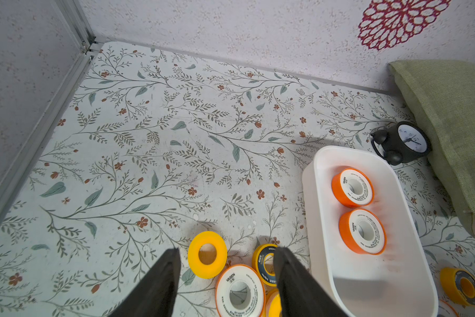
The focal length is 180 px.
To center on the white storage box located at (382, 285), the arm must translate right.
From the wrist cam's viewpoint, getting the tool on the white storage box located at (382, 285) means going down.
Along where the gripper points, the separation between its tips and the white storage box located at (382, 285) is 11.0 cm.
